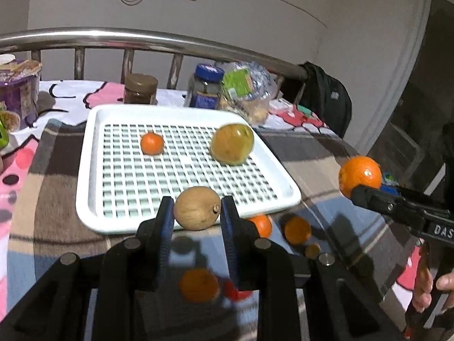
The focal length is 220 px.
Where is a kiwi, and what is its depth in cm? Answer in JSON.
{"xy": [198, 205], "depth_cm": 10.8}
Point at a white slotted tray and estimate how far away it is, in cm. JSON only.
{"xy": [122, 184], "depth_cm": 27.3}
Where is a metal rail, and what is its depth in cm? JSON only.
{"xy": [79, 39], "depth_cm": 45.7}
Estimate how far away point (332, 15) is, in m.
1.619
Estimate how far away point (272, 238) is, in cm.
27.2
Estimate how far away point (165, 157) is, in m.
0.341
